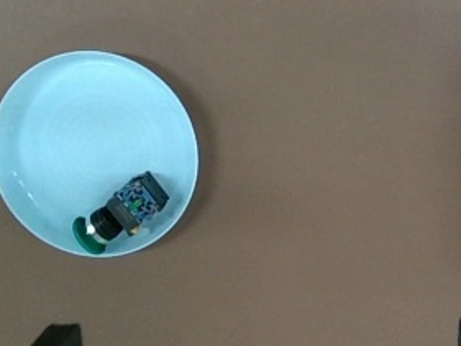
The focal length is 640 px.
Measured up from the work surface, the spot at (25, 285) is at 0.0 in.
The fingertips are 15.6 in off the work surface.
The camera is 21.6 in above the work surface.
